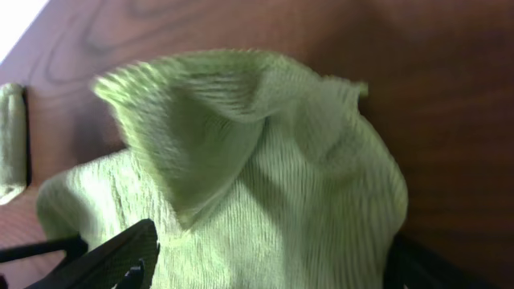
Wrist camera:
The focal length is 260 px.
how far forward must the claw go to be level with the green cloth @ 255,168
0.028 m more.
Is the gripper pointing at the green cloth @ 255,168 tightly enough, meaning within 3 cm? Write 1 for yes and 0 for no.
1
